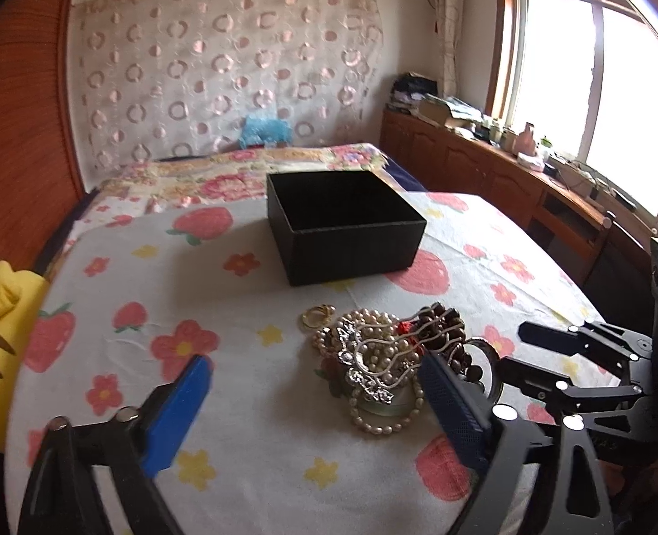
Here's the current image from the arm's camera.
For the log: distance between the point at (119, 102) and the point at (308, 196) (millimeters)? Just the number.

2046

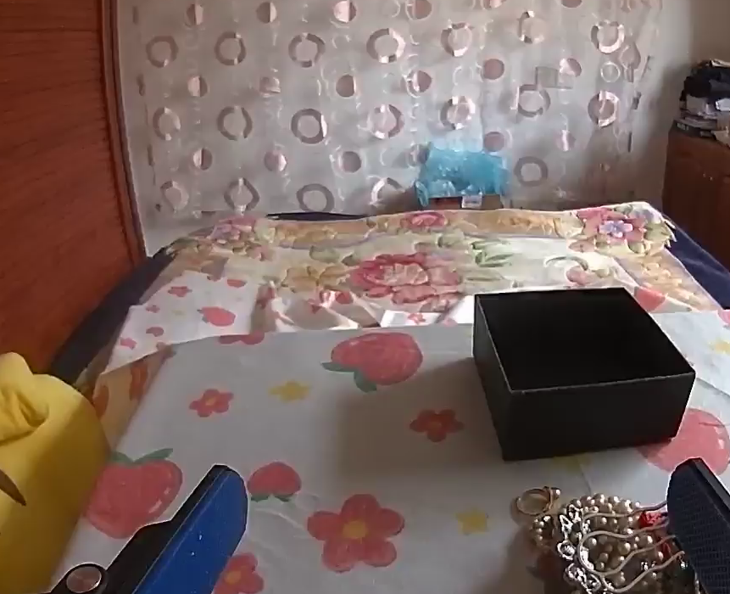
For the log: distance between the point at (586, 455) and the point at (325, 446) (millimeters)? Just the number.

173

